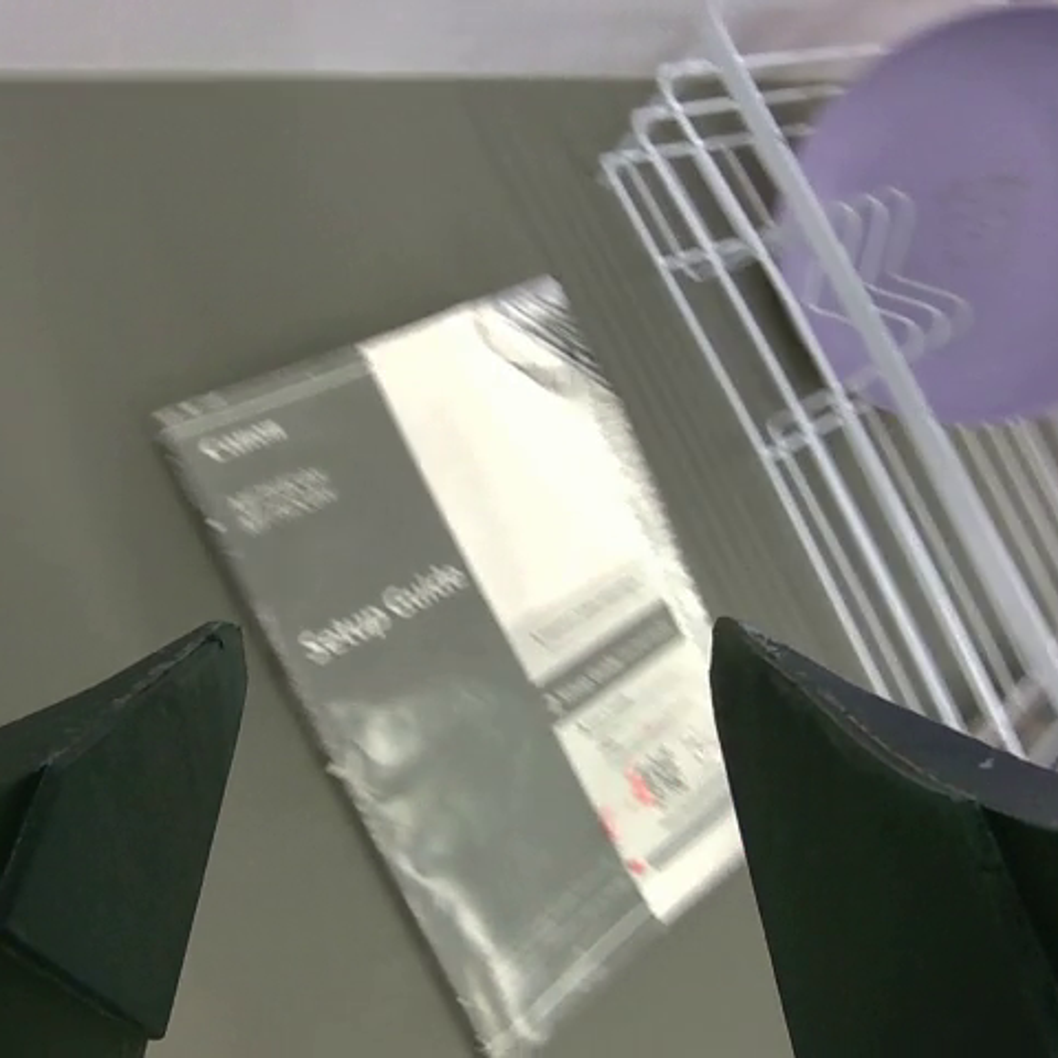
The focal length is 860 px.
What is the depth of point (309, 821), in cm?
29.4
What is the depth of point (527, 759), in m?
0.334
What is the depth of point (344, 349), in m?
0.343
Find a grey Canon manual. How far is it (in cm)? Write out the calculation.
Location: (428, 505)
Edge pixels: (352, 348), (646, 936)
Span in pixels = √((646 − 352)² + (936 − 348)²) = 657 px
Real span ≈ 26.0 cm
Depth = focal length × real span / span in pixels = 860 × 26.0 / 657 = 34.0 cm
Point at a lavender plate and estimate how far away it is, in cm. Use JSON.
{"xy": [1012, 120], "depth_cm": 42.7}
